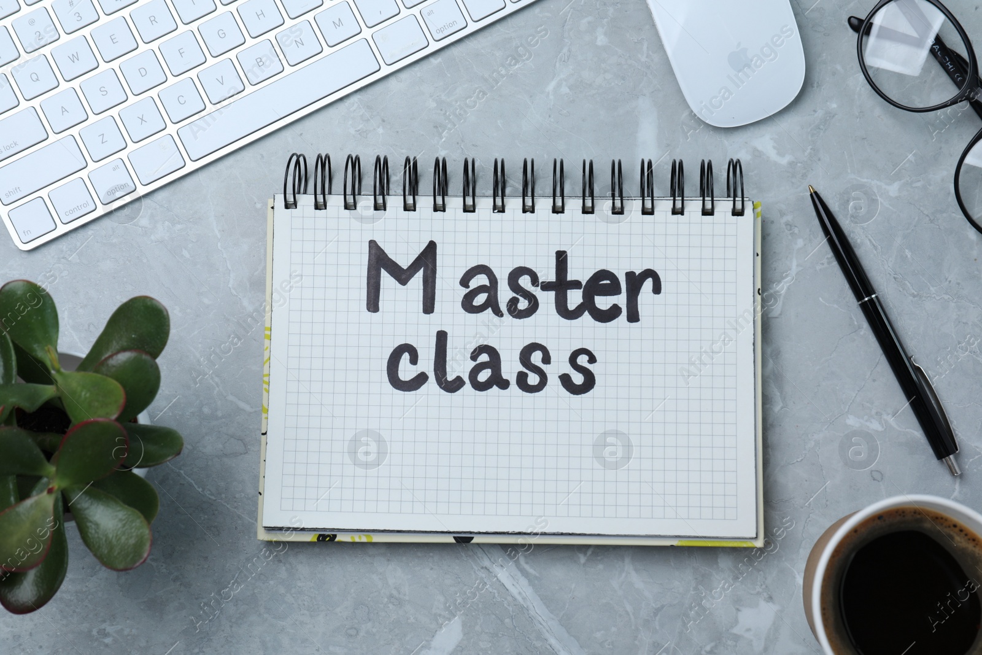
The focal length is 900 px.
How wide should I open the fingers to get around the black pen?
0.8 centimeters.
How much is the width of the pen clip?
0.4 centimeters.
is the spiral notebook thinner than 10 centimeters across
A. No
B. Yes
A.
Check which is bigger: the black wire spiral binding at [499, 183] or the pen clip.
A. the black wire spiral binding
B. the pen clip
A.
